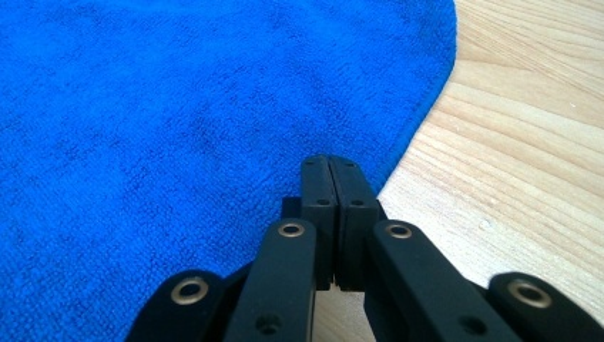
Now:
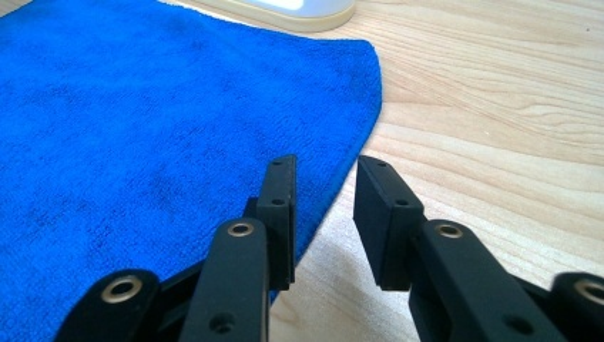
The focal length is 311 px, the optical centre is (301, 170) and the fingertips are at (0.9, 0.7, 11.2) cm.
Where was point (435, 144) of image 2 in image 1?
[512, 112]
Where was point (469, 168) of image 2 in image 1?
[550, 143]
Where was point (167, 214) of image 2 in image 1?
[211, 160]
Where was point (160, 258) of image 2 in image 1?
[203, 208]
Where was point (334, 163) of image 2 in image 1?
[399, 121]
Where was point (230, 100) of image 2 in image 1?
[281, 39]
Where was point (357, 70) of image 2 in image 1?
[429, 18]
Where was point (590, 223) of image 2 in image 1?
out of view
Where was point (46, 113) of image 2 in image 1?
[71, 34]
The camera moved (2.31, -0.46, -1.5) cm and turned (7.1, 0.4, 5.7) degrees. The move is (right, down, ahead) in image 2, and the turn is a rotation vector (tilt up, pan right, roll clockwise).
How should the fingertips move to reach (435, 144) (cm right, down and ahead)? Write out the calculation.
In image 1: (512, 112)
Lens distortion: small
With the camera's turn undone = (512, 112) rotated by (-7.1, -0.4, -5.7) degrees = (500, 131)
Disparity in x = 500 - 435 = 65 px
Pixels from centre = 500 - 301 = 199 px
Depth = (focal length · move right - pixels from centre · move ahead) / disparity = (311 · 2.31 - 199 · (-1.5)) / 65 = (718.41 - (-298.5)) / 65 = 1016.91 / 65 = 15.6 cm
Right of the camera = (x - centre x) · depth / focal length = (435 - 301) · 15.6 / 311 = 6.7 cm
Down from the camera = (y - centre y) · depth / focal length = (144 - 170) · 15.6 / 311 = -1.3 cm
Offset = (right, down, depth) - fingertips = (6.7, -1.3, 15.6) - (0.9, 0.7, 11.2) = (5.8, -2.0, 4.4) cm
Would closing now pinch that exact spot? no
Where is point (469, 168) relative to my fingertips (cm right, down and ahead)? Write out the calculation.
In image 1: (550, 143)
Lens distortion: small
With the camera's turn undone = (550, 143) rotated by (-7.1, -0.4, -5.7) degrees = (543, 157)
Disparity in x = 543 - 469 = 74 px
Pixels from centre = 543 - 301 = 242 px
Depth = (focal length · move right - pixels from centre · move ahead) / disparity = (311 · 2.31 - 242 · (-1.5)) / 74 = (718.41 - (-363)) / 74 = 1081.41 / 74 = 14.6 cm
Right of the camera = (x - centre x) · depth / focal length = (469 - 301) · 14.6 / 311 = 7.9 cm
Down from the camera = (y - centre y) · depth / focal length = (168 - 170) · 14.6 / 311 = -0.1 cm
Offset = (right, down, depth) - fingertips = (7.9, -0.1, 14.6) - (0.9, 0.7, 11.2) = (7.0, -0.8, 3.4) cm
Would closing now pinch that exact spot? no
